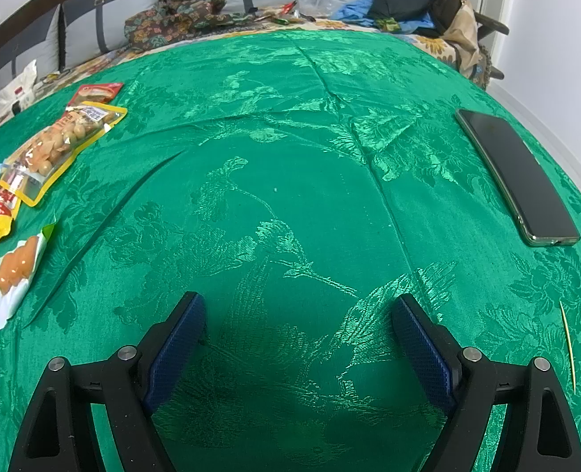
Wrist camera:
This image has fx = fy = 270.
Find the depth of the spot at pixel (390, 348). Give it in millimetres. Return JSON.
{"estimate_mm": 105}
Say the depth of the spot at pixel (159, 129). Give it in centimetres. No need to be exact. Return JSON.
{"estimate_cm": 21}
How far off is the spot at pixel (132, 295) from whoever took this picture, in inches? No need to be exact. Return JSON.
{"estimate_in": 5}
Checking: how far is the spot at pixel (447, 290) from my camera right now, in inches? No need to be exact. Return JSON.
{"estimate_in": 5}
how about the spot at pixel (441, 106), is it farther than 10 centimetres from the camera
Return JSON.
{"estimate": true}
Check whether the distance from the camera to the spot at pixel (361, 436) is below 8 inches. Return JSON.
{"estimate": true}
